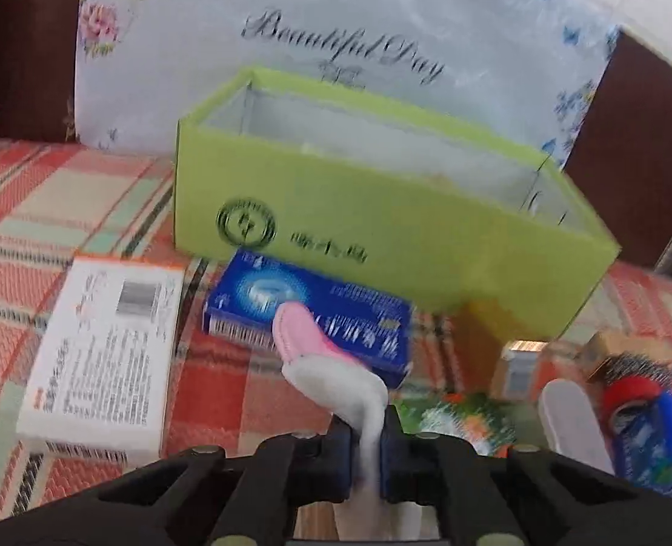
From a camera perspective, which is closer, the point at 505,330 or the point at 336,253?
the point at 505,330

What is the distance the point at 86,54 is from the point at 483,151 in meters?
0.372

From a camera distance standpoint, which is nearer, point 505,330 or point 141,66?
point 505,330

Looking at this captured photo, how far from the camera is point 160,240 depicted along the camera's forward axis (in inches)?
11.16

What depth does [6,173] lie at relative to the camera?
0.308 meters

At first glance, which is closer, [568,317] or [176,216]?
[176,216]

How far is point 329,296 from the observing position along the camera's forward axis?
254mm

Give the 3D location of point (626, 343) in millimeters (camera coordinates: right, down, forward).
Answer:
(214, 49, 281)

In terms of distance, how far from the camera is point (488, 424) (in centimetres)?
20.6

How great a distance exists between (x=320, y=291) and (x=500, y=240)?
109 mm

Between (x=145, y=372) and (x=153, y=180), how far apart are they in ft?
0.682

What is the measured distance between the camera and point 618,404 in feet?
0.766

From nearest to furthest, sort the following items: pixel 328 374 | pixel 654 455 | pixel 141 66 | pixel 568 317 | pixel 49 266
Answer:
pixel 328 374, pixel 654 455, pixel 49 266, pixel 568 317, pixel 141 66

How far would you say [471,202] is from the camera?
24.1 cm

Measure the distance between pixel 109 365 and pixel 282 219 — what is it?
0.126m

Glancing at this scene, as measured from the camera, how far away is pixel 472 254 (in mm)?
262

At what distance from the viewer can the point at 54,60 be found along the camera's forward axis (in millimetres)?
329

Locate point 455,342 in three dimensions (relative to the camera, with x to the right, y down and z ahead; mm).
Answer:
(76, 44, 278)

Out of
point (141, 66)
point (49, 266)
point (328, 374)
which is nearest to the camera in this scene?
point (328, 374)

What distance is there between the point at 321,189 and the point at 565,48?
28.7 cm

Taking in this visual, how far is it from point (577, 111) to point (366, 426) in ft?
1.291

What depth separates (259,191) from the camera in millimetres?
248

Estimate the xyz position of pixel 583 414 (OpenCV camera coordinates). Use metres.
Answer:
(0.115, 0.065, 0.179)
